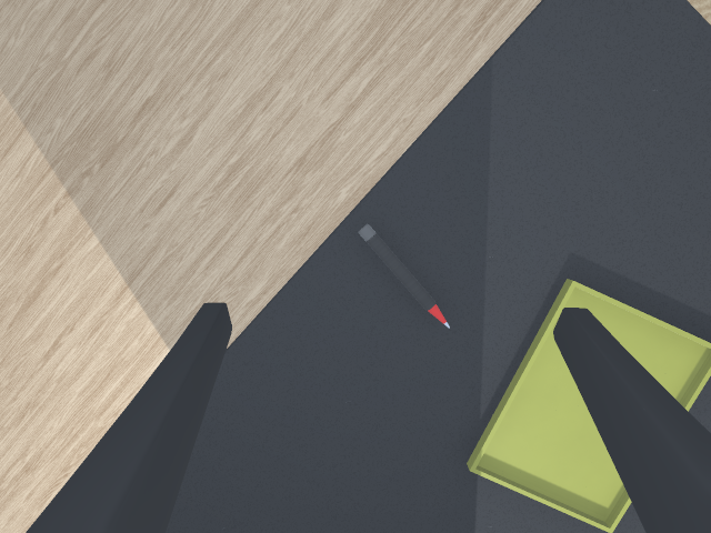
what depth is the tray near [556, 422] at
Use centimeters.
Its depth is about 37.9 cm.
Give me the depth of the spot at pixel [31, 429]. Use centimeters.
The camera is 117.5 cm from the spot at pixel [31, 429].
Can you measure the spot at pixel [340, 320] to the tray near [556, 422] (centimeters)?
approx 23.8 cm
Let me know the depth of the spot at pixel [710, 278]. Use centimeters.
35.7 cm.
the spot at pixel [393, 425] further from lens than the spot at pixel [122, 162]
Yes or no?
no
